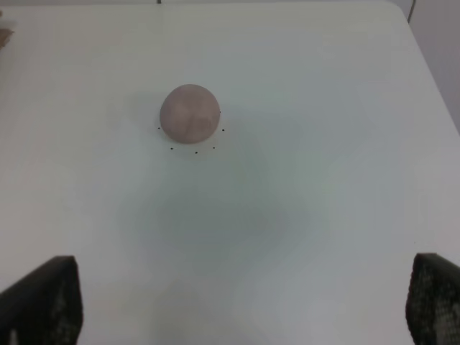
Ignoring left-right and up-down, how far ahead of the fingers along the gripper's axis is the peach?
34.4 cm

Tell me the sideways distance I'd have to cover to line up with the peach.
4.3 cm left

